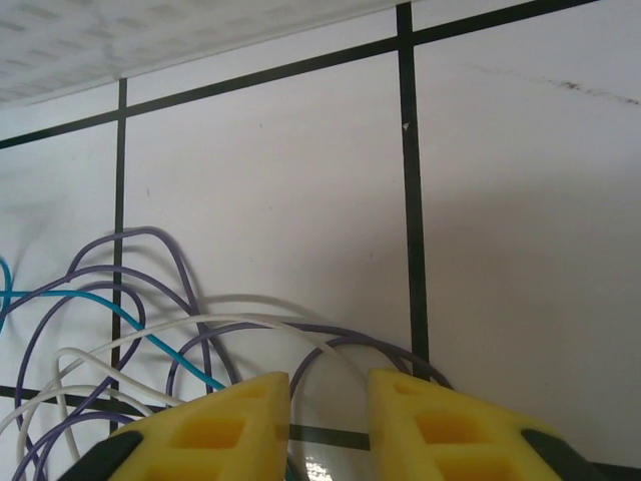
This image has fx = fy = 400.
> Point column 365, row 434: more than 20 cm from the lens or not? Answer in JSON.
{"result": false}
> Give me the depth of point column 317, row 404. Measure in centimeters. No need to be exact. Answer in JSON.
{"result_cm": 10}
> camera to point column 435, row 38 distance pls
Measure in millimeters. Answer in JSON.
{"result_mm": 98}
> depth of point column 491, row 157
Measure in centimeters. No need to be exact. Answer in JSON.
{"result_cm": 9}
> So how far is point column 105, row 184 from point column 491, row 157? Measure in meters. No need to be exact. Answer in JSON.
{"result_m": 0.13}
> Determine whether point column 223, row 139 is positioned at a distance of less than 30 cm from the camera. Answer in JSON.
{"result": true}
